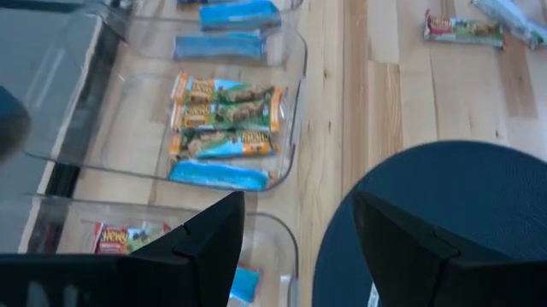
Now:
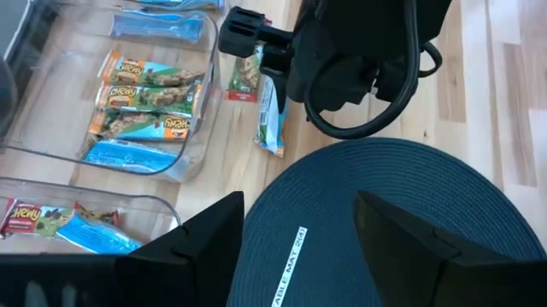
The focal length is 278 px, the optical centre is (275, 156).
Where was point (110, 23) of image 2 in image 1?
[172, 45]
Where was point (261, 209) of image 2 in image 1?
[343, 219]
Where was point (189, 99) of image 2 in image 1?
[265, 112]
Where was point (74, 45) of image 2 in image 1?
[141, 69]
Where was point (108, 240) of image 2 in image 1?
hidden
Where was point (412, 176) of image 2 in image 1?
[490, 177]
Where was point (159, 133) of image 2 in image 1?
[238, 149]
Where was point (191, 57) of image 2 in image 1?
[254, 73]
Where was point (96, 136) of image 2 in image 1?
[176, 157]
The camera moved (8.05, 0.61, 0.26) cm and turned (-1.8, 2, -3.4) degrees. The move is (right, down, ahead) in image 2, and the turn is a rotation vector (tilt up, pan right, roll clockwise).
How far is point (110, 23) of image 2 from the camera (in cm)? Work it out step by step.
In image 1: (172, 45)
Lens distortion: small
Corrected for the turn = (172, 45) rotated by (1.8, -2, 3.4) degrees = (167, 27)
Shift in x = 167 - 110 = 57 px
Pixels from centre = 167 - 275 = -108 px
Depth = (focal length * move right - pixels from centre * move ahead) / shift = (278 * 8.05 - (-108) * 0.26) / 57 = (2237.9 - (-28.08)) / 57 = 2265.98 / 57 = 39.8 cm
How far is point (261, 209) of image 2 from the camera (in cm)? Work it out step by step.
In image 1: (343, 219)
Lens distortion: small
Corrected for the turn = (343, 219) rotated by (1.8, -2, 3.4) degrees = (329, 213)
Shift in x = 329 - 261 = 68 px
Pixels from centre = 329 - 275 = 54 px
Depth = (focal length * move right - pixels from centre * move ahead) / shift = (278 * 8.05 - 54 * 0.26) / 68 = (2237.9 - 14.04) / 68 = 2223.86 / 68 = 32.7 cm
